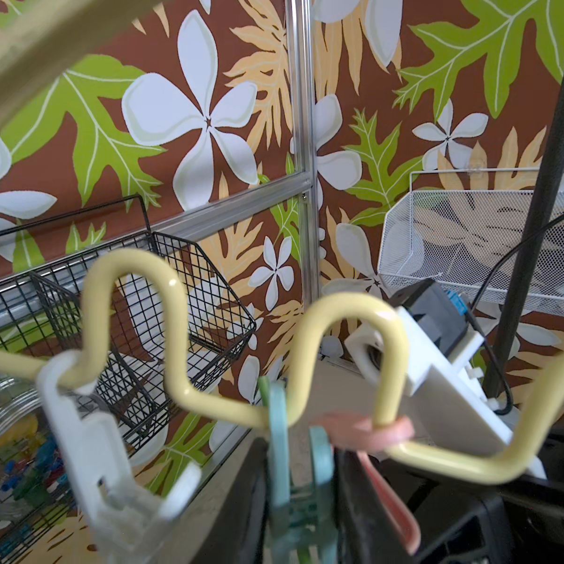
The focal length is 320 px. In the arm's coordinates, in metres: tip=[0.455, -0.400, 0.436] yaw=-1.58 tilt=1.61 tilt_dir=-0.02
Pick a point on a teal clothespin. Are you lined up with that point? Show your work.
Teal clothespin: at (278, 440)
Spot straight below the gripper: (304, 456)
Offset right in the image ≈ -0.005 m
Offset up in the image ≈ -0.011 m, after correcting for the viewing angle (in raw pixels, the point is above the landing spot)
Image right, in the arm's axes = (cos(yaw), sin(yaw)) = (cos(-1.58), sin(-1.58)) = (-0.009, -1.000)
Image up, in the arm's axes = (-sin(yaw), cos(yaw)) = (1.000, -0.009)
Move = offset right × image right + offset up × image up = -0.005 × (-0.009, -1.000) + (-0.011) × (1.000, -0.009) = (-0.011, 0.005) m
Goal = tip + move = (0.455, -0.400) + (-0.011, 0.005) = (0.444, -0.395) m
Distance to move = √((-0.011)² + 0.005²) = 0.012 m
Lined up (within 0.02 m)? 0.012 < 0.02, so yes
